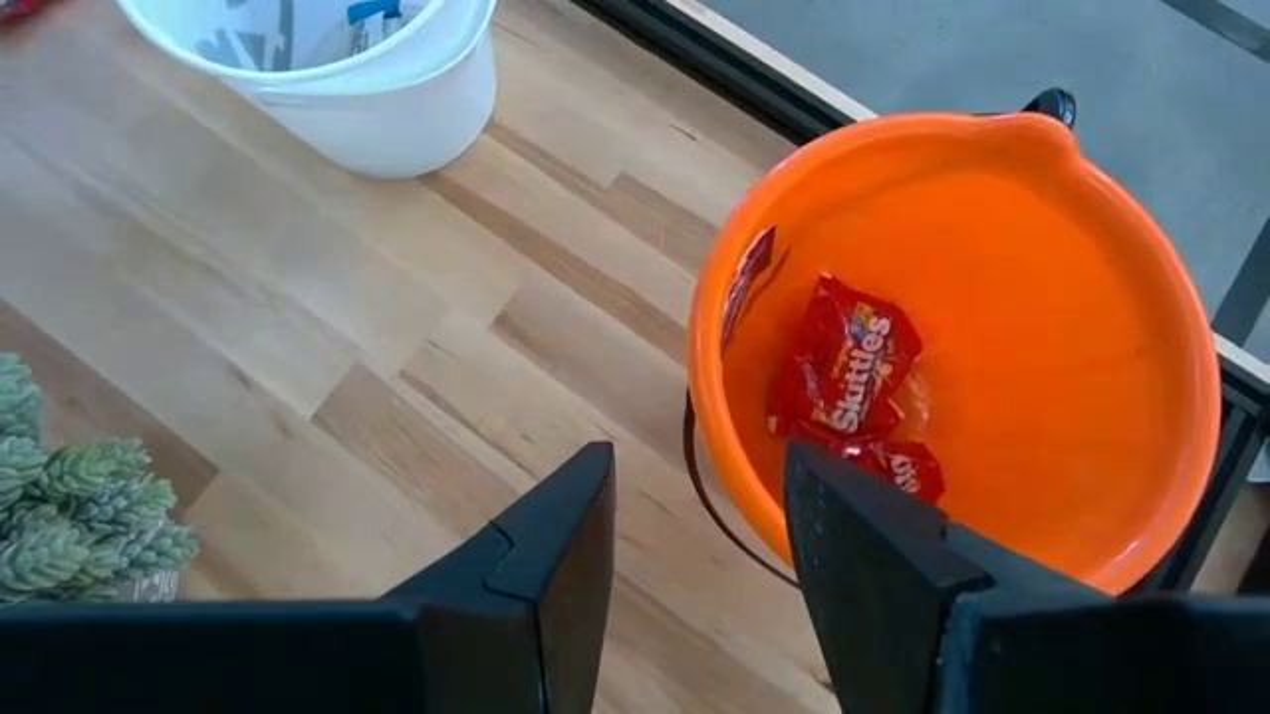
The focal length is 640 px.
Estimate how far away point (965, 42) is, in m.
1.364
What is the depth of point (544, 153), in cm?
35.8
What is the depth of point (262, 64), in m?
0.326
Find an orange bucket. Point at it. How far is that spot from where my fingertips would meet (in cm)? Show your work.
Where the fingertips would meet: pixel (711, 466), depth ≈ 10.9 cm
Orange bucket: pixel (1112, 359), depth ≈ 23.0 cm
Ahead = object depth − fingertip depth = 23.0 − 10.9 = 12.1 cm
Right of the fingertips ≈ 15.7 cm
Down from the fingertips ≈ -1.7 cm
Distance = √(ahead² + right² + down²) = √(12.1² + 15.7² + (-1.7)²) = 19.9 cm
